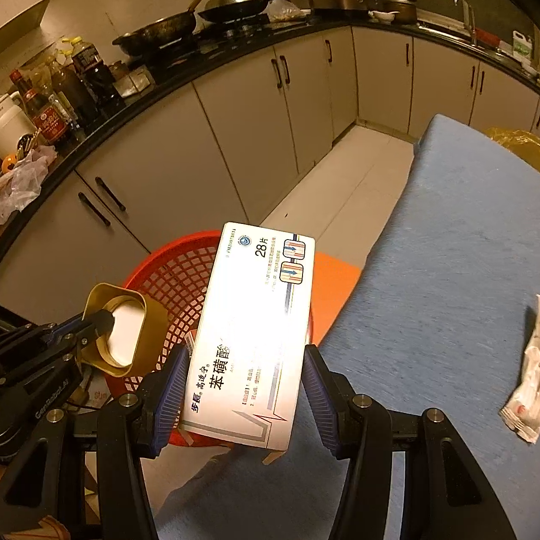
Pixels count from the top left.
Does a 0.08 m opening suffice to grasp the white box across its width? yes
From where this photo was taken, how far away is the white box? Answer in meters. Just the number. 0.118
